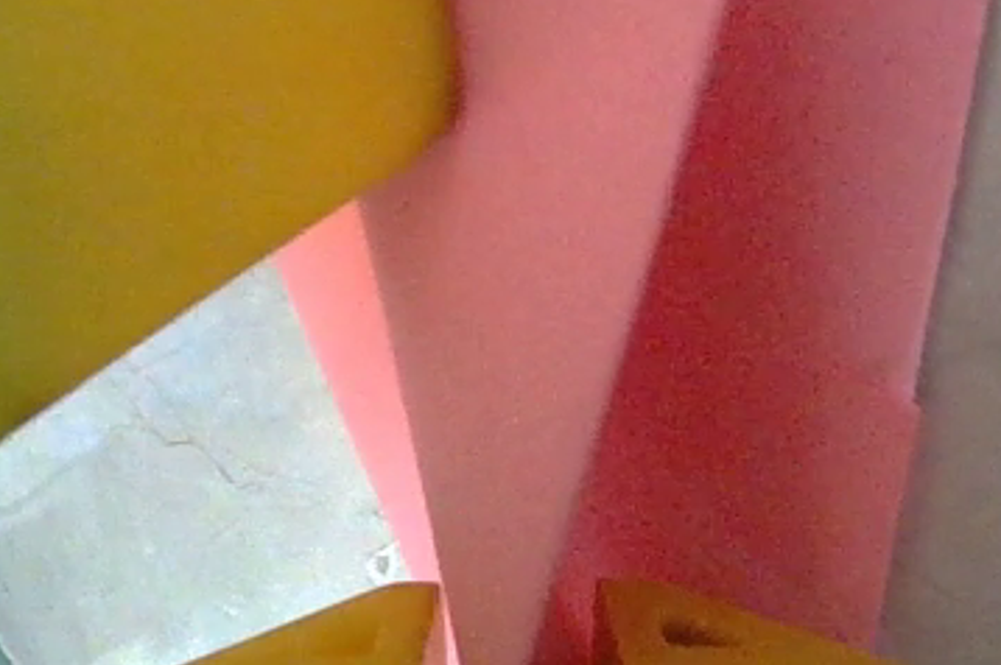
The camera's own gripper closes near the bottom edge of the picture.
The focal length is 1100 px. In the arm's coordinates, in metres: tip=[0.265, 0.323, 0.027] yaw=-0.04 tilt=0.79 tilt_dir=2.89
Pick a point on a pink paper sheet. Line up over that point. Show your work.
Pink paper sheet: pixel (658, 370)
Spot straight below the gripper: (612, 577)
Error right in the picture ≈ 0.004 m
Error up in the picture ≈ 0.022 m
Picture right, in the arm's axes = (cos(yaw), sin(yaw)) = (cos(-0.04), sin(-0.04)) = (0.999, -0.040)
Picture up, in the arm's axes = (-sin(yaw), cos(yaw)) = (0.040, 0.999)
Move = error right × picture right + error up × picture up = 0.004 × (0.999, -0.040) + 0.022 × (0.040, 0.999) = (0.005, 0.022) m
New position = tip + move = (0.265, 0.323) + (0.005, 0.022) = (0.270, 0.345) m
Length of the move = √(0.005² + 0.022²) = 0.023 m
Lined up to begin with (within 0.02 m)? 0.023 ≥ 0.02, so no
